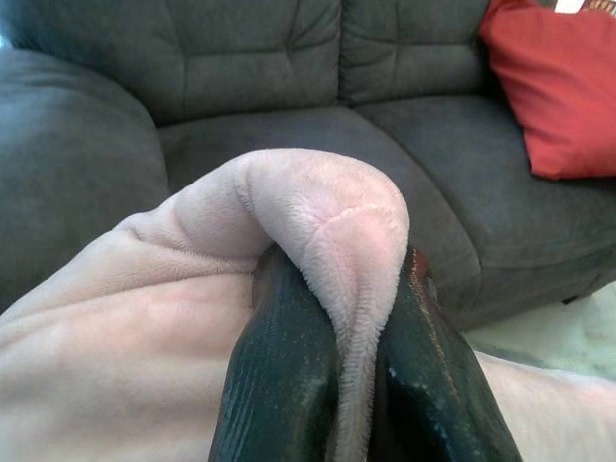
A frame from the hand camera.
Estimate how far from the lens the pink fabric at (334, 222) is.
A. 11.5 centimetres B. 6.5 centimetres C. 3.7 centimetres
B.
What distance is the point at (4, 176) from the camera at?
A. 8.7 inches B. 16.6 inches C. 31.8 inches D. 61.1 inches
B.
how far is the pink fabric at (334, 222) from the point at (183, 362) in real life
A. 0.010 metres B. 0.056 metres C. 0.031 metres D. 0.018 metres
B.
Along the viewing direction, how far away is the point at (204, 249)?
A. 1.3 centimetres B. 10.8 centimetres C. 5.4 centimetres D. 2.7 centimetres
B.
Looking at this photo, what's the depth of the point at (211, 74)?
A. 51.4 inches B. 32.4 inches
B.
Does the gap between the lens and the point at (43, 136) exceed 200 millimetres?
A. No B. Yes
B.
